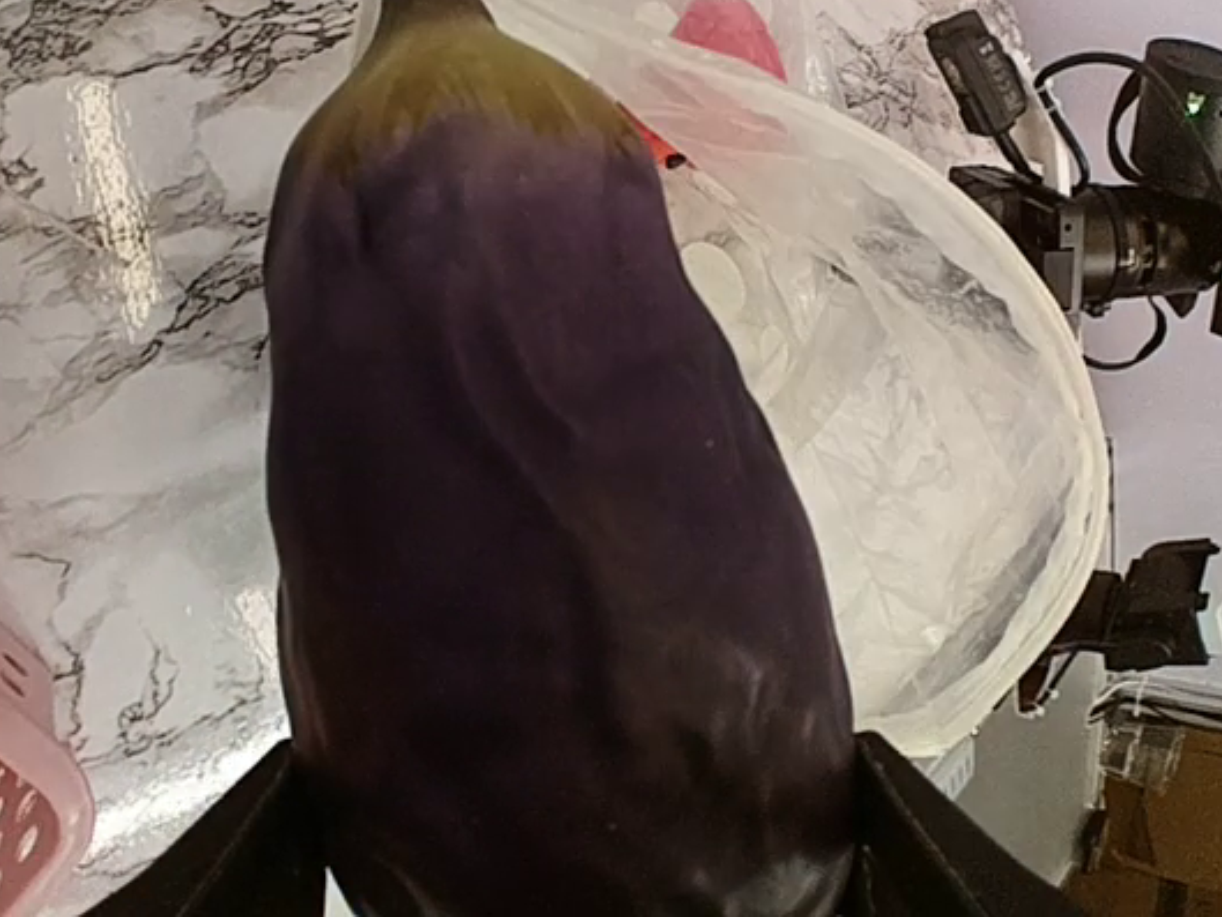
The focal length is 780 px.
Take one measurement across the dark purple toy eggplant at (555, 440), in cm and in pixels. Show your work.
Physical size ≈ 5.8 cm
Opposite edges: (267, 461), (767, 425)
Apparent size = sqrt((767 - 267)^2 + (461 - 425)^2) = 501 px
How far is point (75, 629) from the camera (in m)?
0.18
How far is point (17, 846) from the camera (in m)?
0.11
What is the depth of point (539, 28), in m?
0.14
